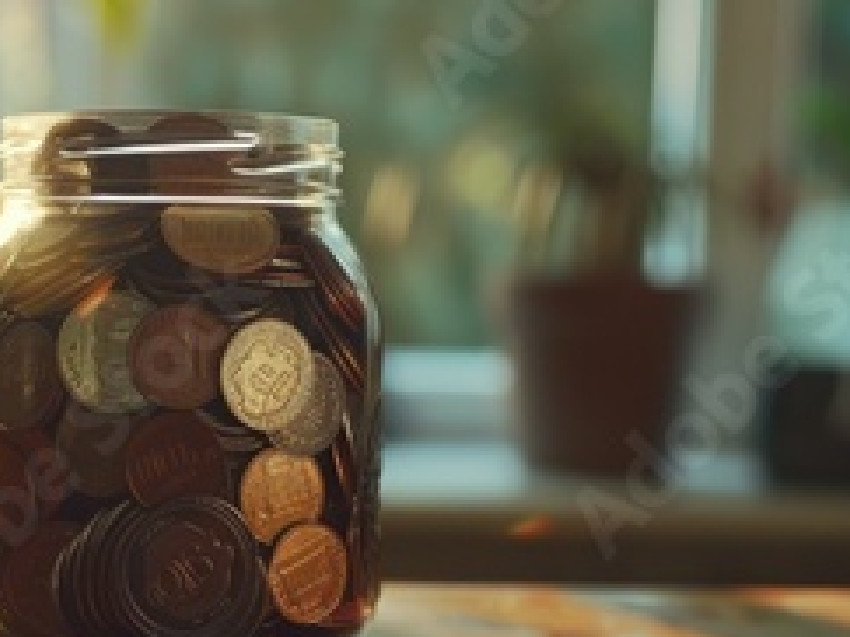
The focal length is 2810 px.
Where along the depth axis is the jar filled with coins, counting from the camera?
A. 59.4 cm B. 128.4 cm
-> A
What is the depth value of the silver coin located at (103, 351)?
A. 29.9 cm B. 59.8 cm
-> B
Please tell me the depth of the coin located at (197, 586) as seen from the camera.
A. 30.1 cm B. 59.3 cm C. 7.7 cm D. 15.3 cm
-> B
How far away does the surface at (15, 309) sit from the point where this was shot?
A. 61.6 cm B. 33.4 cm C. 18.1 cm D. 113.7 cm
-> A
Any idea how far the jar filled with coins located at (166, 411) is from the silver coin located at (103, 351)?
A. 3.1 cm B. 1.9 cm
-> B
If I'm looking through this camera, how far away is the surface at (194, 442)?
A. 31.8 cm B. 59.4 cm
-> B
